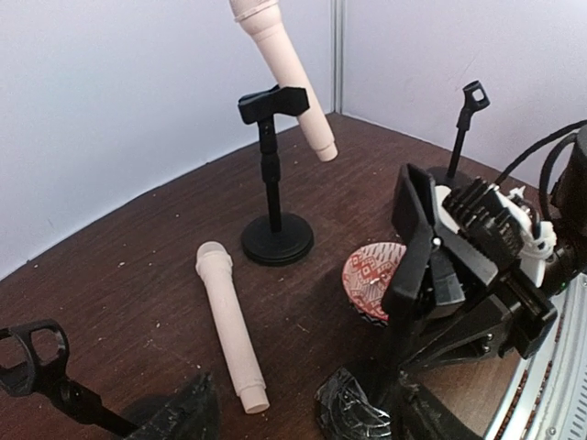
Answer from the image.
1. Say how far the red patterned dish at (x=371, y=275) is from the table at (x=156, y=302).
About 11.5 in apart.
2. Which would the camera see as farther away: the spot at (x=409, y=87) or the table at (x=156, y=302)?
The more distant is the spot at (x=409, y=87).
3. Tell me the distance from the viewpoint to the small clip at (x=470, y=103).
Its depth is about 18.2 in.
